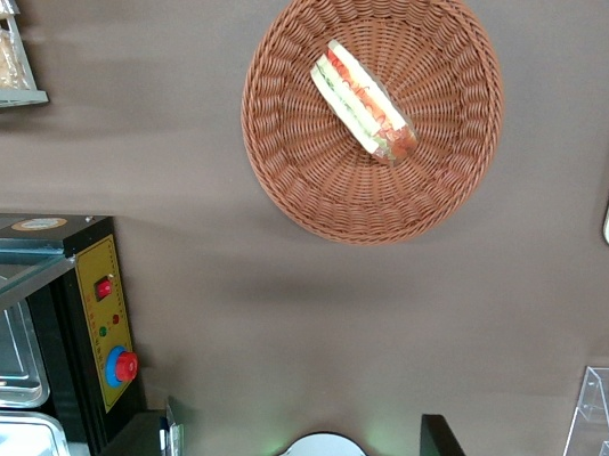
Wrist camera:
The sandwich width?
about 51 mm

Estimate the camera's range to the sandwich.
about 447 mm

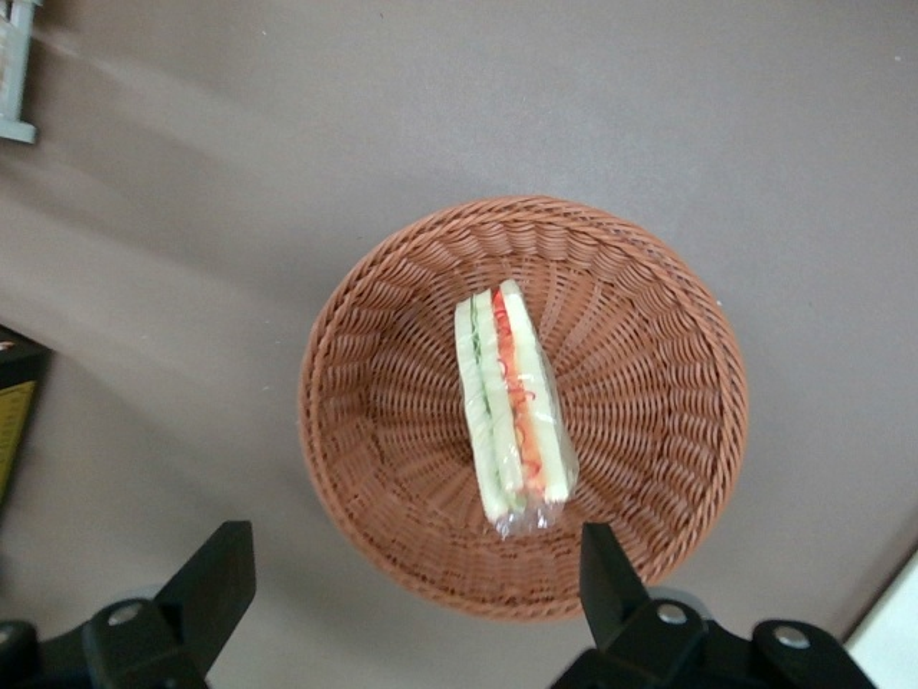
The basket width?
about 289 mm

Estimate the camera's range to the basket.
about 391 mm

